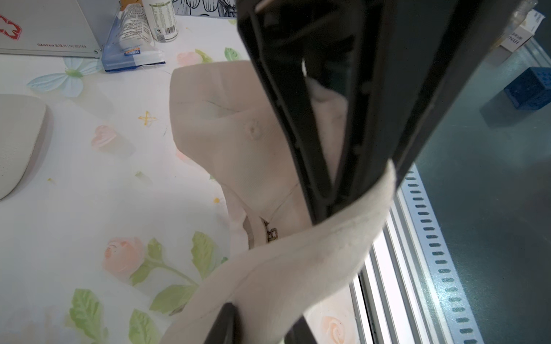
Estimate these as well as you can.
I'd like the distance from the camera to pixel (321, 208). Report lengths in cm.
9.0 centimetres
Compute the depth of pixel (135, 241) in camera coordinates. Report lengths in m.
0.296 metres
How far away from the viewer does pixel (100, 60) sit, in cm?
42.1 centimetres
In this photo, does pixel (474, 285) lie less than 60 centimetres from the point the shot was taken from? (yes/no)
Yes
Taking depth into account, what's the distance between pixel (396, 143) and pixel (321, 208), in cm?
3.4 centimetres
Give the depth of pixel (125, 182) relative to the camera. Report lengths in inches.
12.9 inches
